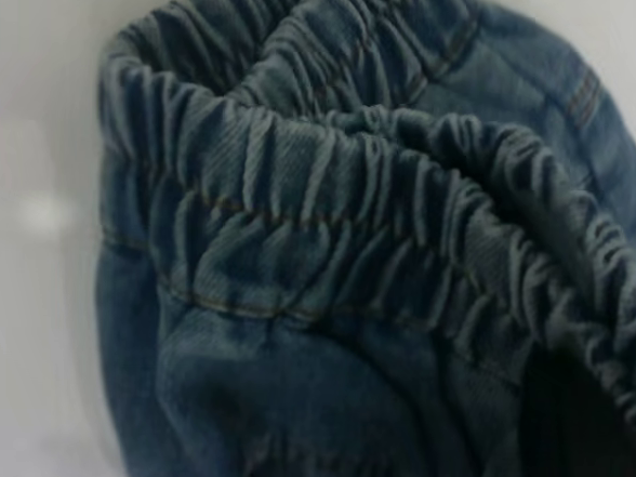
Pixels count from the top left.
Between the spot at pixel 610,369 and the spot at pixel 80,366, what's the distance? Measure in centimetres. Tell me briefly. ~11.5 cm
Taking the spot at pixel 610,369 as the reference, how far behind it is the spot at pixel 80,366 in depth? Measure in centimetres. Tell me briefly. 4.5 cm farther.
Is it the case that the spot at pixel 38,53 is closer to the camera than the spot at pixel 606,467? No
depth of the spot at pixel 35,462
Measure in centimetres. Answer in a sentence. It's 15.3 cm away.
